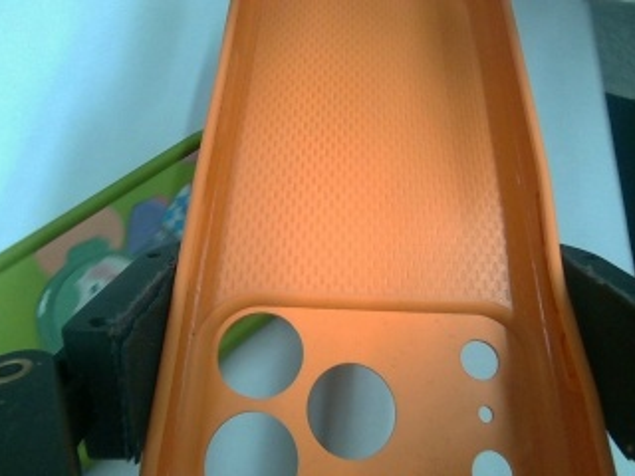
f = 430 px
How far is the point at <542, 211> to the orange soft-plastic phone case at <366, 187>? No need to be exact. Roughly 4 centimeters in a straight line.
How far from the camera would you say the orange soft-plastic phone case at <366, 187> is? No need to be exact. Around 9 centimeters.
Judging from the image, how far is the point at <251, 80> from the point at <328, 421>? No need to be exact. That's roughly 11 centimeters.
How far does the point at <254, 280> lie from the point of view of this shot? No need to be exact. It's 8 centimeters away.
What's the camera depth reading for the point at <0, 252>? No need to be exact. Roughly 15 centimeters.
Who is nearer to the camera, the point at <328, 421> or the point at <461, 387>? the point at <461, 387>
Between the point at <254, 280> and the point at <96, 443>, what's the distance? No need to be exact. Somewhere around 4 centimeters.
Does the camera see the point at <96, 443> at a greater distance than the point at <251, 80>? no
